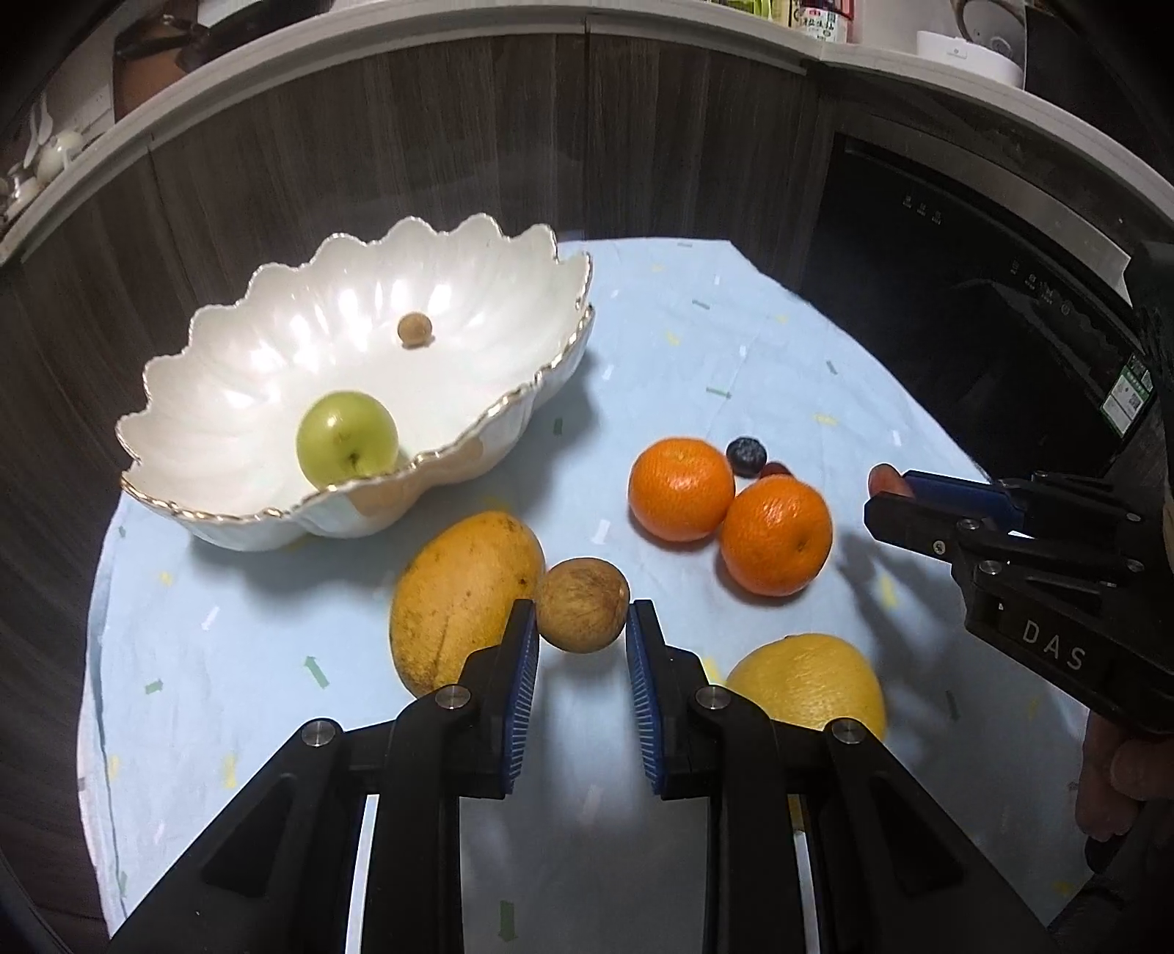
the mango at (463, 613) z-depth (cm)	13.9
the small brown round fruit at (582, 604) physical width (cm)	2.3
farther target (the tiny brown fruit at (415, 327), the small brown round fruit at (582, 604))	tiny brown fruit
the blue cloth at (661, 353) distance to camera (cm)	27.8
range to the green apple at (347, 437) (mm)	168
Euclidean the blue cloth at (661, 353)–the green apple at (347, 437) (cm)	19.7
